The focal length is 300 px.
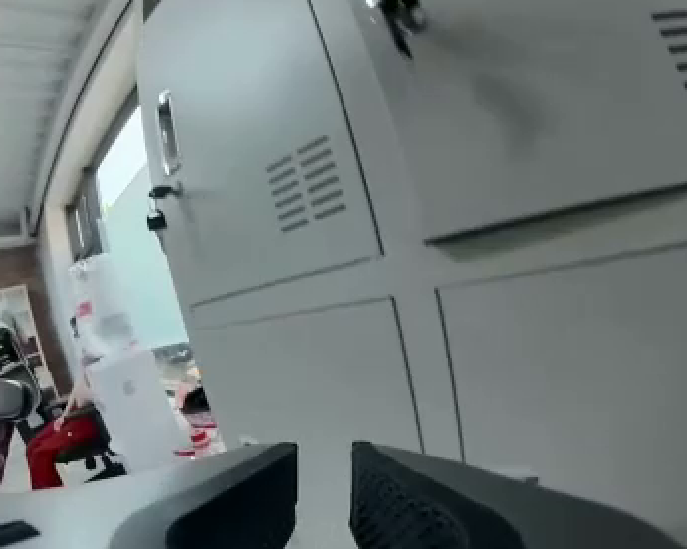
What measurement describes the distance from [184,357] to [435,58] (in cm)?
222.8

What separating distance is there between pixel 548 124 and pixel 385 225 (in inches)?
4.65

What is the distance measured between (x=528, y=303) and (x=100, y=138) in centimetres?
314.3

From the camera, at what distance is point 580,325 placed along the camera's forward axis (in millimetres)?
153

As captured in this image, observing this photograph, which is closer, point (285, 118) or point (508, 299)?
point (508, 299)

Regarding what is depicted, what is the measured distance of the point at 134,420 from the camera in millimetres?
1095

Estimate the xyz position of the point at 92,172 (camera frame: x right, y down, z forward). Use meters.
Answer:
(-2.459, -1.071, 2.382)

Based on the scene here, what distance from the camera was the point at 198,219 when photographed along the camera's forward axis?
1.034 ft

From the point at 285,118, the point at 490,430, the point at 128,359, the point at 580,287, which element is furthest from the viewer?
the point at 128,359

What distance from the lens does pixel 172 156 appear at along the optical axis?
1.074 ft

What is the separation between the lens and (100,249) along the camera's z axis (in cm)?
243.6

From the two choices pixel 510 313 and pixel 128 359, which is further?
pixel 128 359

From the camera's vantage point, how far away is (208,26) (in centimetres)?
27.3

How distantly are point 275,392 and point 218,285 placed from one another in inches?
5.18

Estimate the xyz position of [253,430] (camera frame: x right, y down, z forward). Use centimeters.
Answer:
(-10.5, 18.5, 32.0)

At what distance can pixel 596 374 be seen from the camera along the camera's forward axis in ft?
0.491

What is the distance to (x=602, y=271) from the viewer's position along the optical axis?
145mm

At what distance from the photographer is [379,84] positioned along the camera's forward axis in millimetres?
196

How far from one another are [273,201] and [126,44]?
82.92 inches

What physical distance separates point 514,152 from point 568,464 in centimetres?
20.6

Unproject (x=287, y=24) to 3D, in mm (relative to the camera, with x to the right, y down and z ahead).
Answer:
(-45, -221, 224)

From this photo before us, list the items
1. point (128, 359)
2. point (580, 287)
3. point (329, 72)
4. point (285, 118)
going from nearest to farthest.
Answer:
point (580, 287)
point (329, 72)
point (285, 118)
point (128, 359)

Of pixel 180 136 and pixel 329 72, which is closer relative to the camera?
pixel 329 72
